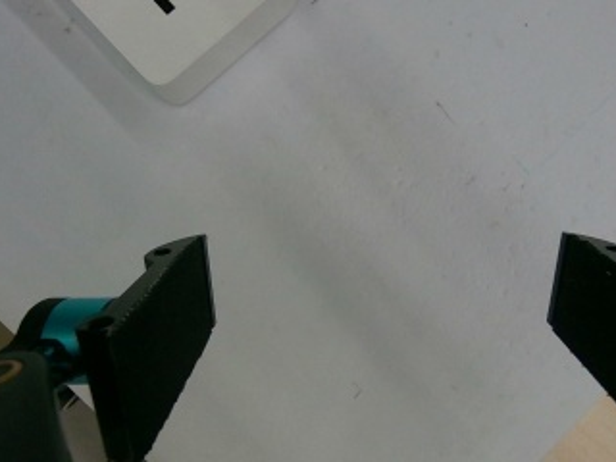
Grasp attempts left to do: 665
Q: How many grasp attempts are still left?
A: There are 665 grasp attempts left.
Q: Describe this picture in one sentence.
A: Black gripper fingers, with a teal part on the left one, are spread apart over a scuffed pale grey surface, with the rounded corner of a white object at the top left.
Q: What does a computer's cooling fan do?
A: It moves air through the computer to carry heat away from its parts.
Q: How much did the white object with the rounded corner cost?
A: Can't tell from the photo
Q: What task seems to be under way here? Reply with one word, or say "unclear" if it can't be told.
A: Unclear
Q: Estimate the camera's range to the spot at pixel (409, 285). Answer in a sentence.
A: The spot at pixel (409, 285) lies at roughly 21.9 cm from the camera.
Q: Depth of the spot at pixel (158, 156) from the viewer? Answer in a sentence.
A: The camera sees the spot at pixel (158, 156) at a depth of 21.5 cm.
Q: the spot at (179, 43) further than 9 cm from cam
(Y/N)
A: Y.
